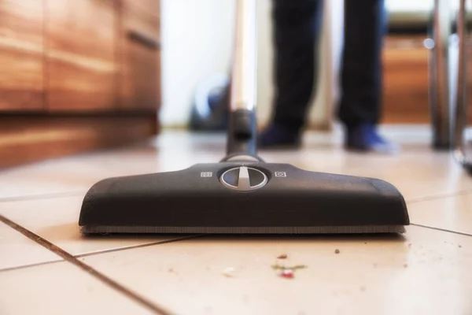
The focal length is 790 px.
* **depth of the brush strip on vacuum head at x=248, y=230 (cm):** 67
* **the vacuum cleaner nozzle at x=242, y=201 depth from viewpoint (cm):** 67
* **proximity winner the debris on floor at x=287, y=270 vs the round dial on vacuum head at x=244, y=179:** debris on floor
* **measured depth of pixel x=278, y=190 (cm):** 67
* **pixel x=199, y=201 camera range (cm):** 67
* **camera-to-pixel x=171, y=201 distance (cm):** 67
* **pixel x=176, y=203 depth value (cm):** 67
